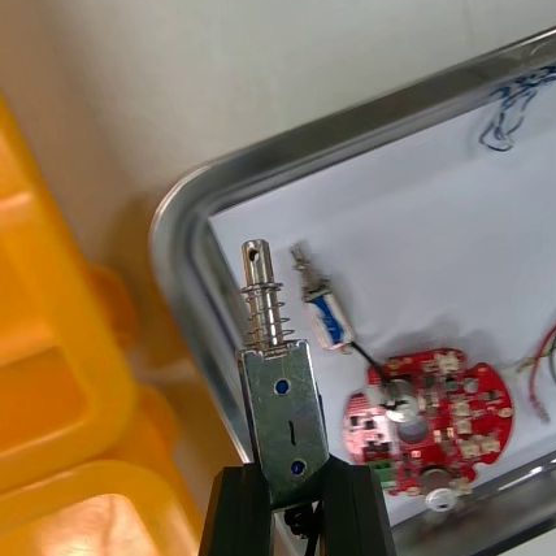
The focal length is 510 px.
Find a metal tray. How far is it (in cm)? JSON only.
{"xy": [208, 307], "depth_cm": 22.2}
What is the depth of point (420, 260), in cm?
25.3
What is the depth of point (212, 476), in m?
0.270
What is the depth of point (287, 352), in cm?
10.6
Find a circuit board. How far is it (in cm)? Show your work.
Pixel: (454, 418)
Edges: (343, 427), (513, 416)
Size in pixels = √((513 - 343)² + (427 - 416)²) = 170 px
True size ≈ 9.1 cm
Depth = focal length · true size / size in pixels = 510 · 9.1 / 170 = 27.3 cm
